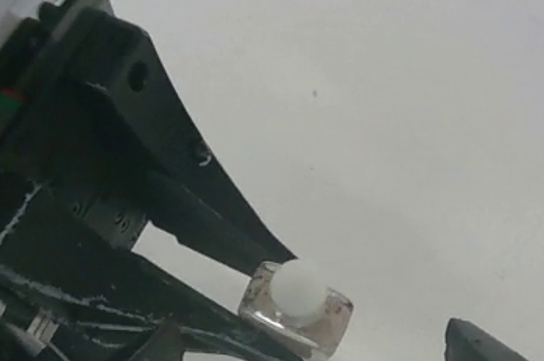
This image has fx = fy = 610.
I want to know the distance between the gripper fingertips and the small polish bottle. Report lengths in cm. Just the number.
4
